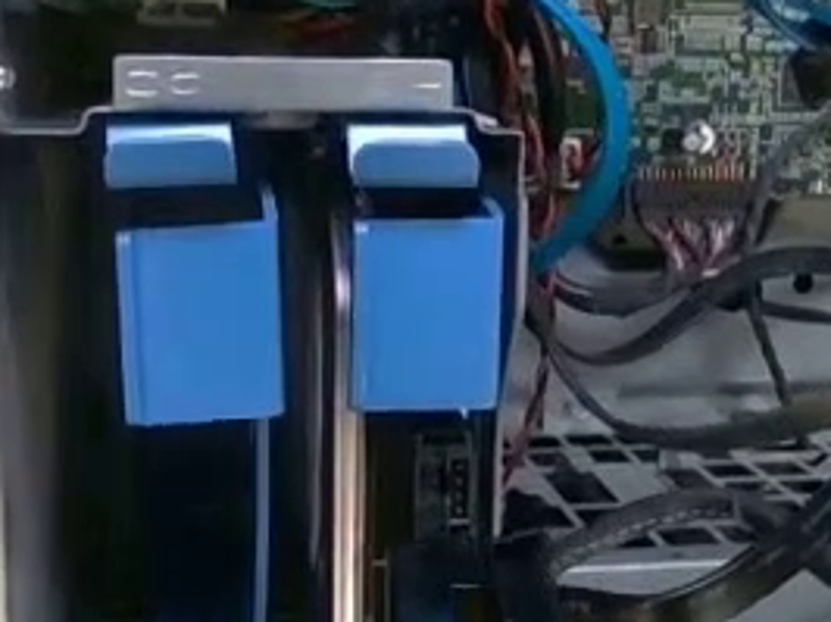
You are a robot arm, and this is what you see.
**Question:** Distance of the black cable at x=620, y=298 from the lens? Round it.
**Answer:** about 31 cm

